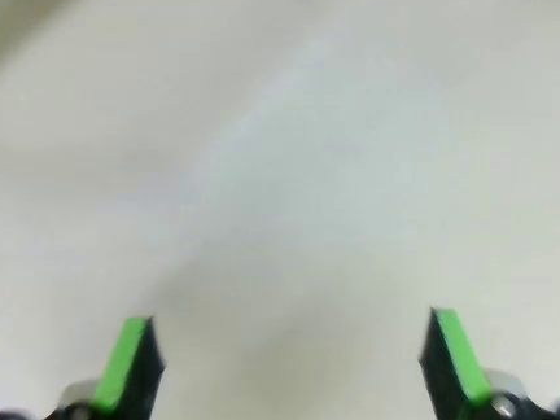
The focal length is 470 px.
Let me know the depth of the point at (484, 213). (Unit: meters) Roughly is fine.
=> 0.29 meters or so.
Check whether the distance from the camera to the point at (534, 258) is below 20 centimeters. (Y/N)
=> N
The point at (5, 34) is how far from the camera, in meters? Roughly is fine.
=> Somewhere near 0.26 meters.
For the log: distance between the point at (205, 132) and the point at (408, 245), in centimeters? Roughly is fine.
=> Estimated: 14 centimeters.
